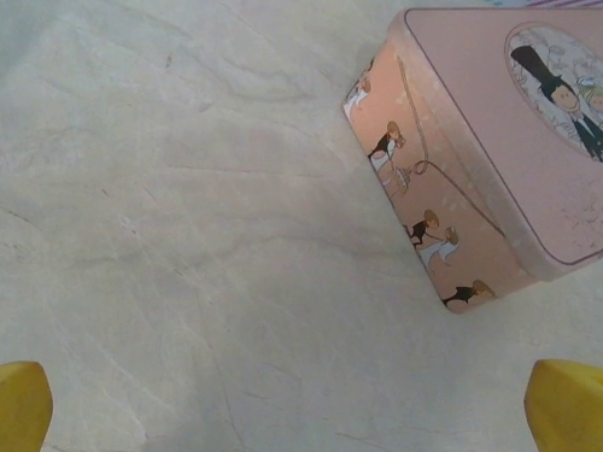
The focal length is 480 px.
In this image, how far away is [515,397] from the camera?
0.973 ft

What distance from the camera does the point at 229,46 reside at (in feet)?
1.094

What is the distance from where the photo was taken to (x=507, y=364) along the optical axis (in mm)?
305

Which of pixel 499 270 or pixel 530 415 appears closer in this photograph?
pixel 530 415

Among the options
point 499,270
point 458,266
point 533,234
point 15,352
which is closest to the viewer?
point 15,352

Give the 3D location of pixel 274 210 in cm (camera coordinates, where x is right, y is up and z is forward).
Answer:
(-1.7, 1.0, 28.9)

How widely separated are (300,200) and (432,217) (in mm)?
82

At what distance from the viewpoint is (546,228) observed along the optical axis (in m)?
0.244

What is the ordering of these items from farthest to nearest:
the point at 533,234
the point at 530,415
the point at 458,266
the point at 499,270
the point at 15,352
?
the point at 458,266 > the point at 499,270 > the point at 533,234 > the point at 15,352 > the point at 530,415

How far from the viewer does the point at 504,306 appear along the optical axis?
32.4 centimetres

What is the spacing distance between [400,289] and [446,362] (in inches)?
1.96

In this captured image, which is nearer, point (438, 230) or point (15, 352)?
point (15, 352)

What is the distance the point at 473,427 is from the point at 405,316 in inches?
2.81

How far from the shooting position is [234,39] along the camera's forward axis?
0.339m

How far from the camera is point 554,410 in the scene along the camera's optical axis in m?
0.088

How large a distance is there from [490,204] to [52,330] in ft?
0.742

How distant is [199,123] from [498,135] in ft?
0.581

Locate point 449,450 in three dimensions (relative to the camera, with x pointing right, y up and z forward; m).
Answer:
(0.081, -0.123, 0.265)

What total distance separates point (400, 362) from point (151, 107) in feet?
0.699

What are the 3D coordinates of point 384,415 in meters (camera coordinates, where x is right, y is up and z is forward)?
(0.044, -0.102, 0.260)

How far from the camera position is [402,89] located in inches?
11.45

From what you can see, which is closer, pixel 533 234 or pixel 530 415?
pixel 530 415

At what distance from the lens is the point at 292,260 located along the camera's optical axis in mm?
279
